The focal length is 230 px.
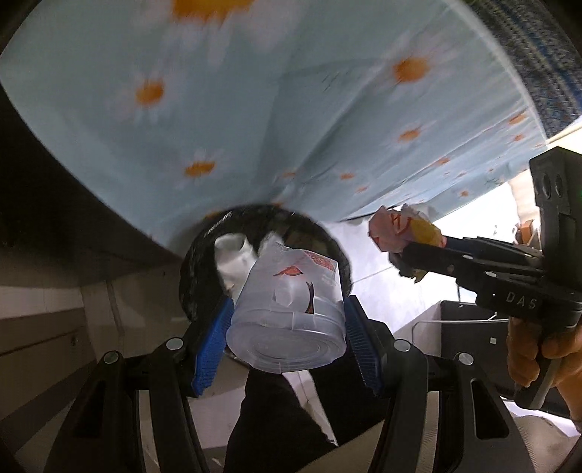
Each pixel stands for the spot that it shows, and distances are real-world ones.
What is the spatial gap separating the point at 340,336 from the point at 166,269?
806 millimetres

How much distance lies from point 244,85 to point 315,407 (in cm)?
107.4

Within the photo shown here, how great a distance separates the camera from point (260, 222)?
380mm

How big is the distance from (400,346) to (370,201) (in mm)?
372

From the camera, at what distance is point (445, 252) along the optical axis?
130 millimetres

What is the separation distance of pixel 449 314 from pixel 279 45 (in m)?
1.466

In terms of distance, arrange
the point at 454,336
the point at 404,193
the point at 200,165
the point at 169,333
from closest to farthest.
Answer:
1. the point at 200,165
2. the point at 404,193
3. the point at 169,333
4. the point at 454,336

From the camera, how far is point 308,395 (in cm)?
80.1

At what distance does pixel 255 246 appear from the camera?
41.2 centimetres

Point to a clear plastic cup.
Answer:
(289, 311)

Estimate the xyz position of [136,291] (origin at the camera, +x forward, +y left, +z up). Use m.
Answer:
(0.683, 0.561, -0.194)

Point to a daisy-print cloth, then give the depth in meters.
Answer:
(252, 105), 0.105 meters

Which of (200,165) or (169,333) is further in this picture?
(169,333)

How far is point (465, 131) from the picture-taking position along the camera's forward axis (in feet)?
0.565

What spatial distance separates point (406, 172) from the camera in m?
0.287

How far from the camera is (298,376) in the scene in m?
0.807

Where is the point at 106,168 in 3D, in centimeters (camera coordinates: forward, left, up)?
(9.6, 10.4, 3.9)

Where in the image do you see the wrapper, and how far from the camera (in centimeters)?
(401, 229), 15.2 centimeters

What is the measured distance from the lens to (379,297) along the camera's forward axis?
3.351 ft

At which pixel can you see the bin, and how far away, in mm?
[200, 292], 304 mm

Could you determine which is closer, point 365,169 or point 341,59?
point 341,59
